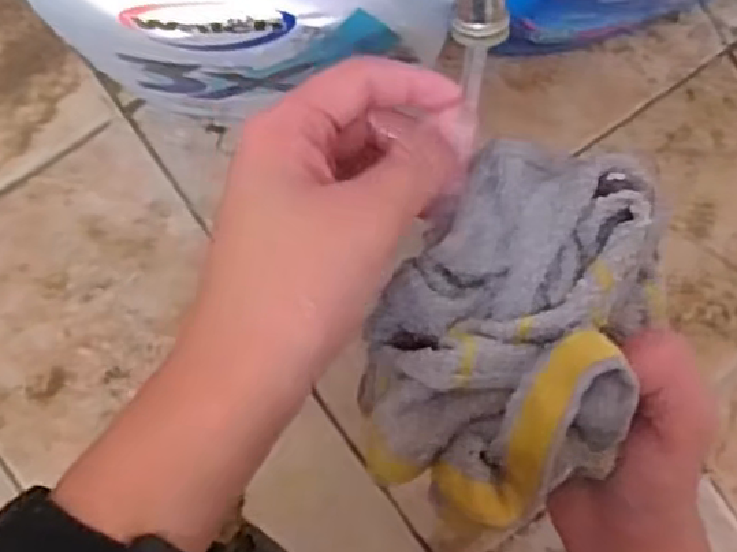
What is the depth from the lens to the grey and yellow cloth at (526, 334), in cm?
31.5
